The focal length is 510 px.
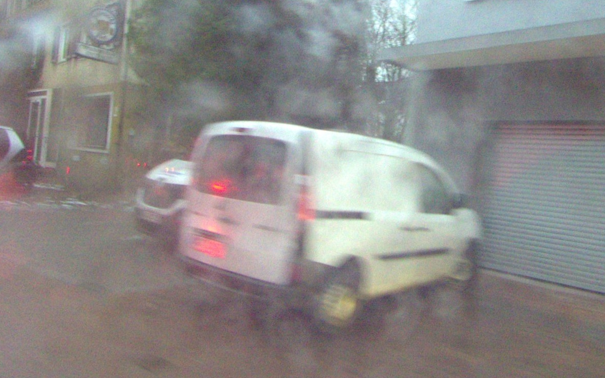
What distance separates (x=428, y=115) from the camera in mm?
8511

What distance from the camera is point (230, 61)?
14.7 meters

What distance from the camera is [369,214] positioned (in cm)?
469

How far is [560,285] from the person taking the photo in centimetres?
699

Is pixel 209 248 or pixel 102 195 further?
pixel 102 195

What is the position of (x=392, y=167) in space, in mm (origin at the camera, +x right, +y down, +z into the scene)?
(920, -210, 5063)

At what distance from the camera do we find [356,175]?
4.55 m

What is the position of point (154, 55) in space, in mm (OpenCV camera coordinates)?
(-3850, -3390, 13780)

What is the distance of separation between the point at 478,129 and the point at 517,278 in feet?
7.52

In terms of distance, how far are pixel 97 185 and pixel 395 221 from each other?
11523 mm

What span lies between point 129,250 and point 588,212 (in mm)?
6469

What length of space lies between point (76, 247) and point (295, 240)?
4415 millimetres

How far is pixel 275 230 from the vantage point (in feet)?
13.9

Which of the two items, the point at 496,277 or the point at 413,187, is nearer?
the point at 413,187

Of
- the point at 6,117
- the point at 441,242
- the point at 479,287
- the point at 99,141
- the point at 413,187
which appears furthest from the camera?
the point at 6,117

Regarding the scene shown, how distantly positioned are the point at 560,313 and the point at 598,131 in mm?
2505

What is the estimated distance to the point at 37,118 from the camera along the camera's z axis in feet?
62.1

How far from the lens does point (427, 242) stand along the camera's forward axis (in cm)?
548

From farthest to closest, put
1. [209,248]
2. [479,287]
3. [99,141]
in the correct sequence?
[99,141] → [479,287] → [209,248]

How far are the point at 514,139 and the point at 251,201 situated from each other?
199 inches

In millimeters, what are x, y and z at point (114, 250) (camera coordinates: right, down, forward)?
(-2543, 815, 7205)

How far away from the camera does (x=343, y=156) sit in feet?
14.6

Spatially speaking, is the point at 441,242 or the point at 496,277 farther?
the point at 496,277
